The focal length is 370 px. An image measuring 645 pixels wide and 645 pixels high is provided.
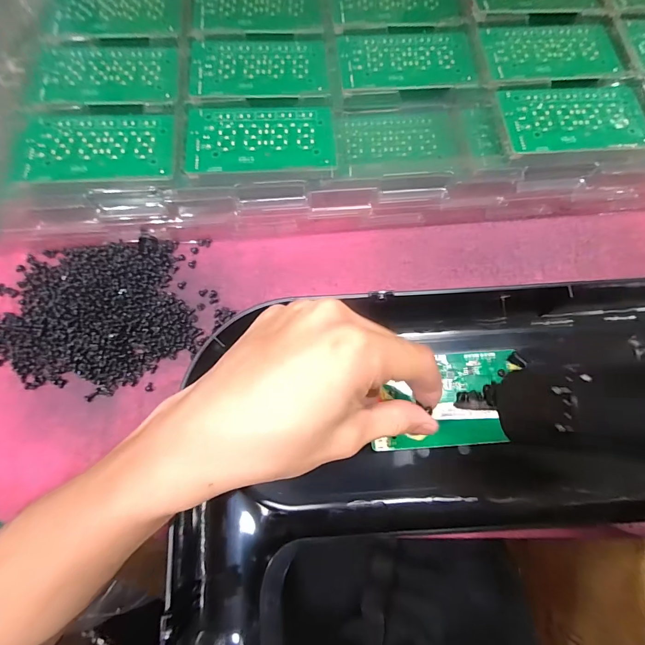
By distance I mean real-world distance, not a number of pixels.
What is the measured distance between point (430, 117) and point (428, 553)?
17.13 inches

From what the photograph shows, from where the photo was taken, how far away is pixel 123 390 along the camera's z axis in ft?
0.85

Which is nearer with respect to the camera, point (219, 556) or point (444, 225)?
point (219, 556)

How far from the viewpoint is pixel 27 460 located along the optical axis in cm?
24.7

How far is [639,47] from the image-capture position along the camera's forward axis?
11.72 inches

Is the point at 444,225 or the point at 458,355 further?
the point at 444,225

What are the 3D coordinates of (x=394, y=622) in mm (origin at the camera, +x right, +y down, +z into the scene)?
(67, 279, 344)

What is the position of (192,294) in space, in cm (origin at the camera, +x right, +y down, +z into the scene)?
(-9.8, -2.1, 27.9)

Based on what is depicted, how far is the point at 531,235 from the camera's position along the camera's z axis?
0.960ft

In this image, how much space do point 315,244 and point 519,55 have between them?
8.77 inches

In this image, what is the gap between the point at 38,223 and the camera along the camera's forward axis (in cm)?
27.2

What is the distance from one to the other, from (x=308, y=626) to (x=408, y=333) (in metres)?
0.33

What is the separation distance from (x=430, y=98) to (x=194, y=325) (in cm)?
25.6

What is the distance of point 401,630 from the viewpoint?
33.9cm

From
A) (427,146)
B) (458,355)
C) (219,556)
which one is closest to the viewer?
(219,556)

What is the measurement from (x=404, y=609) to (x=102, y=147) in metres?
0.48

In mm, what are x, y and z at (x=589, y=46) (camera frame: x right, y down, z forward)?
(216, -223, 299)

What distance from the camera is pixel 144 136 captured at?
0.892 feet

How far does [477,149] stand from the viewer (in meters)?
0.28

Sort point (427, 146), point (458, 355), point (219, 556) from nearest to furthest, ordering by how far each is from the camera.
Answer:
point (219, 556) → point (458, 355) → point (427, 146)

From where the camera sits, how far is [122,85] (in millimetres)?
284

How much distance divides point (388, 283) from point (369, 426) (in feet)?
0.44
